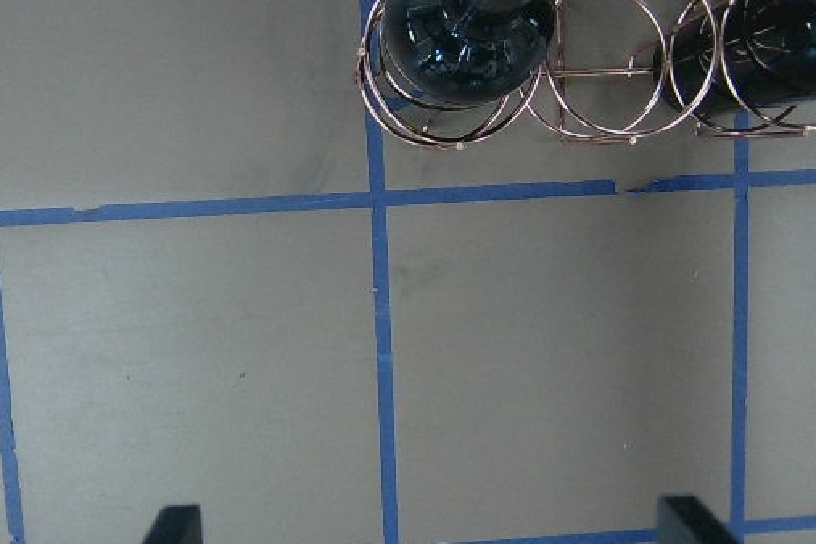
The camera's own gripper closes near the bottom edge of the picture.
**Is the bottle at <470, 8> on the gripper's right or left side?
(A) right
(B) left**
A

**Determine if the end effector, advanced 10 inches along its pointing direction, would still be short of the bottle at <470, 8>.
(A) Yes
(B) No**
B

